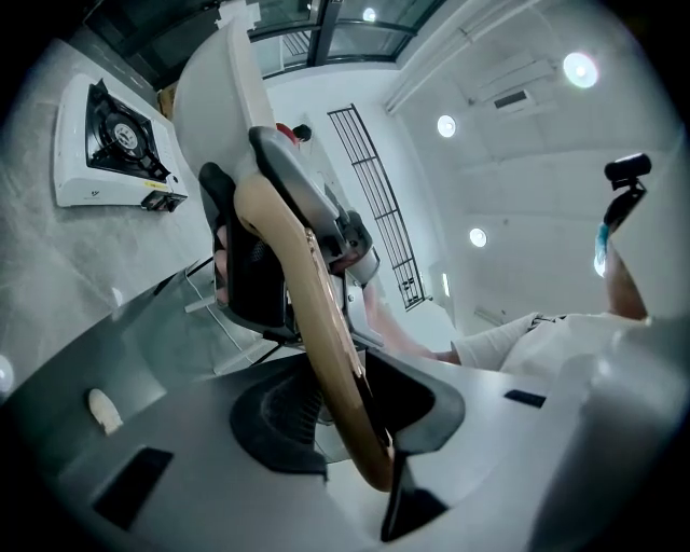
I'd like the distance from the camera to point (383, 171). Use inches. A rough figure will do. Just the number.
152
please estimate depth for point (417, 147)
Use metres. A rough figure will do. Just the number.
3.82
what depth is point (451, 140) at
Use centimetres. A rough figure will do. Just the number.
299
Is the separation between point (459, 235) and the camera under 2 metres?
No
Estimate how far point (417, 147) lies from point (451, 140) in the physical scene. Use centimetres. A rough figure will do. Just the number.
105
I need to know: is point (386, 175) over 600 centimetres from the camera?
No
